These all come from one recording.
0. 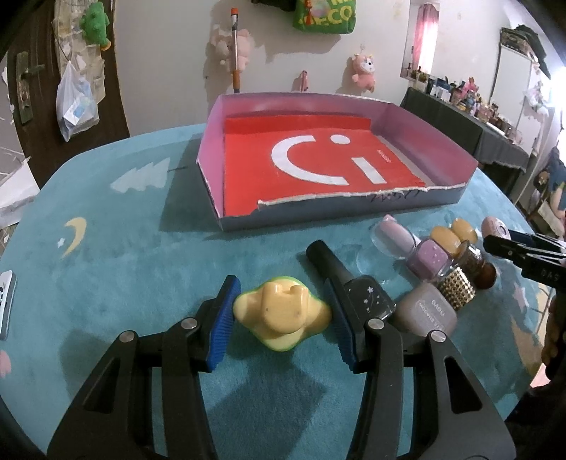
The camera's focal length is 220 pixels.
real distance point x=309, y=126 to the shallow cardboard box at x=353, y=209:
21.0 centimetres.
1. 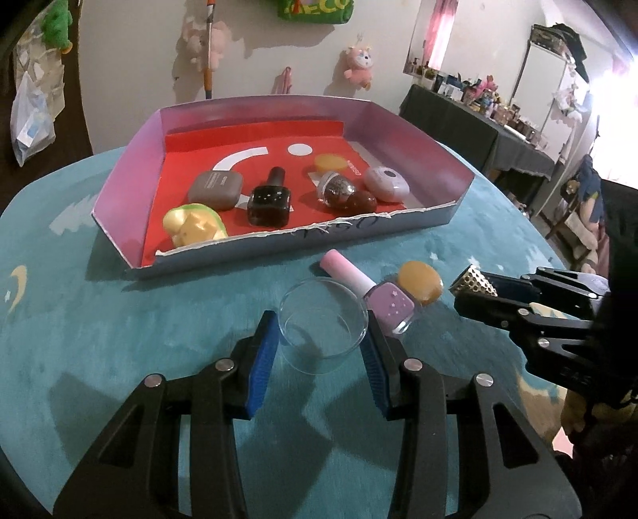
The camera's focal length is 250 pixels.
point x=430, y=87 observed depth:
112.9 centimetres.
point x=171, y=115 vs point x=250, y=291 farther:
Point x=171, y=115.
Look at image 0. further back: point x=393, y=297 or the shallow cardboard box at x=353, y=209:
The shallow cardboard box at x=353, y=209.
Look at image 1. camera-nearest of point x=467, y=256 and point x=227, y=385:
Point x=227, y=385.
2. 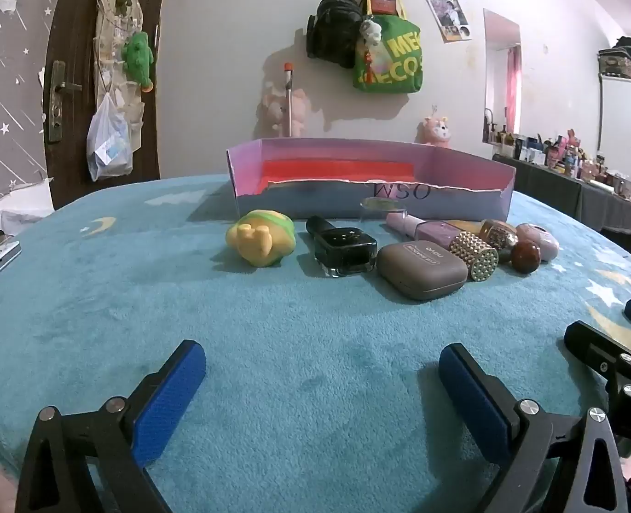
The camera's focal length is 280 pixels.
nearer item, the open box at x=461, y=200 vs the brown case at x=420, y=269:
The brown case.
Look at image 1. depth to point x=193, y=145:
27.0 centimetres.
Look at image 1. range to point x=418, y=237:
22.5 centimetres.
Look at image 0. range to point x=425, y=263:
14.5 centimetres.
